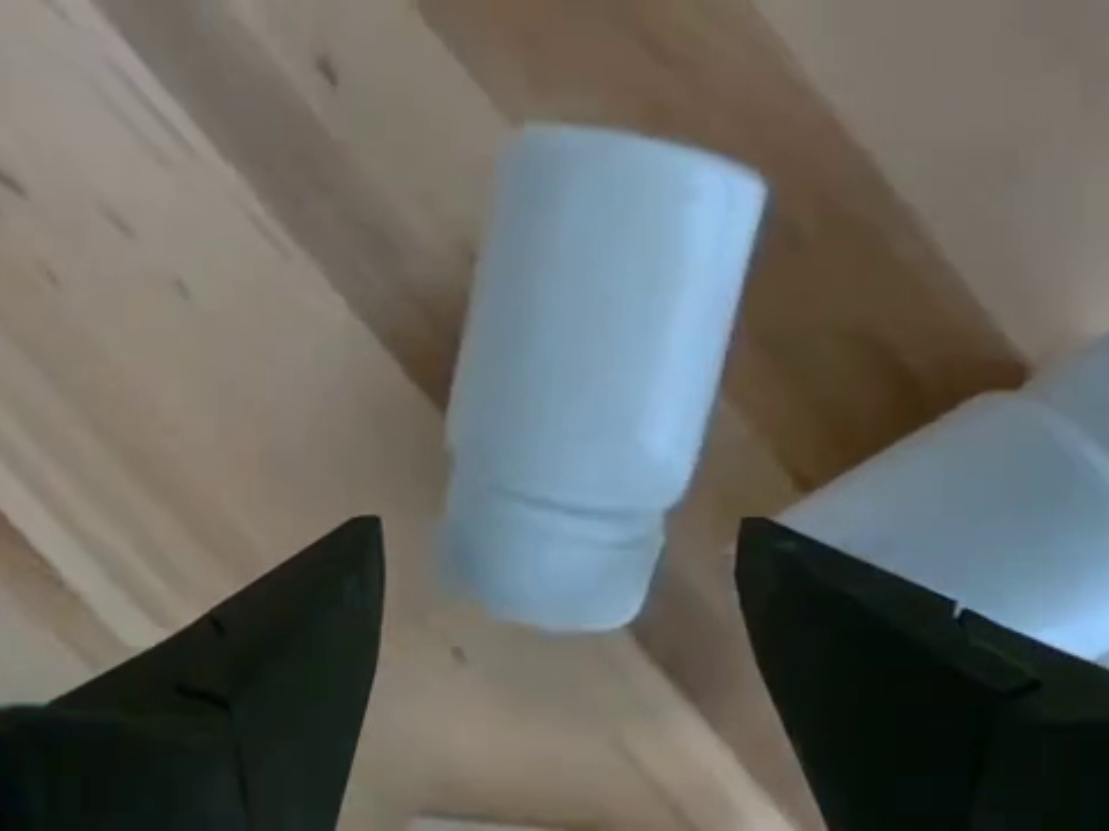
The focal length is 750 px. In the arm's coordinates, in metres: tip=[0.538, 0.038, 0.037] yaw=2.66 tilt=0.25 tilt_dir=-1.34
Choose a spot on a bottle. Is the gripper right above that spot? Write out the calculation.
Bottle: pixel (597, 368)
Where the gripper would land: (571, 543)
Error right in the picture ≈ 0.004 m
Error up in the picture ≈ 0.026 m
Picture right, in the arm's axes = (cos(yaw), sin(yaw)) = (cos(2.66), sin(2.66)) = (-0.886, 0.463)
Picture up, in the arm's axes = (-sin(yaw), cos(yaw)) = (-0.463, -0.886)
Move = error right × picture right + error up × picture up = 0.004 × (-0.886, 0.463) + 0.026 × (-0.463, -0.886) = (-0.016, -0.021) m
Target = tip + move = (0.538, 0.038) + (-0.016, -0.021) = (0.522, 0.017) m
Length of the move = √((-0.016)² + (-0.021)²) = 0.026 m
Lined up (within 0.02 m)? 0.026 ≥ 0.02, so no
